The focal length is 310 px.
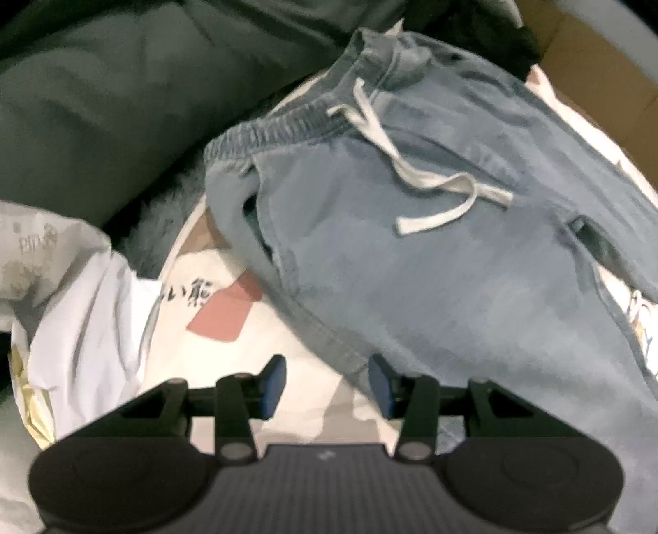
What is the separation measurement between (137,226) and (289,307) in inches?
7.20

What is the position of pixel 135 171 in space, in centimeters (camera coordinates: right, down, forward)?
(-16.2, -10.5, 20.9)

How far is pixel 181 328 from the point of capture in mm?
206

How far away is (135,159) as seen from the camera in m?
0.200

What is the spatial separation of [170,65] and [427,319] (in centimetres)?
28.2

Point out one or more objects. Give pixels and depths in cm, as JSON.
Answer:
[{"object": "jeans", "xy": [432, 267], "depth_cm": 22.5}]

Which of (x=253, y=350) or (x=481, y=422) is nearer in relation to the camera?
(x=481, y=422)

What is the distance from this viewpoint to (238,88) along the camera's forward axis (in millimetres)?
243

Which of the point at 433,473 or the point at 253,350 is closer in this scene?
the point at 433,473

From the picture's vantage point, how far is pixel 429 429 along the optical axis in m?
0.067

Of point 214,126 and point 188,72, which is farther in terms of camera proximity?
point 214,126

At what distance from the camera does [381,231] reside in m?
0.240

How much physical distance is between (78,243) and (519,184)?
1.346ft

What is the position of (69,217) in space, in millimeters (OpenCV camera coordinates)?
(-204, -62, 174)

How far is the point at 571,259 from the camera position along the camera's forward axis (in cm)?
22.9

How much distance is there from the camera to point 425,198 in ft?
0.827

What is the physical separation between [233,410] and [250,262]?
0.132 metres

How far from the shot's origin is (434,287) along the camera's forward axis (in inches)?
8.57
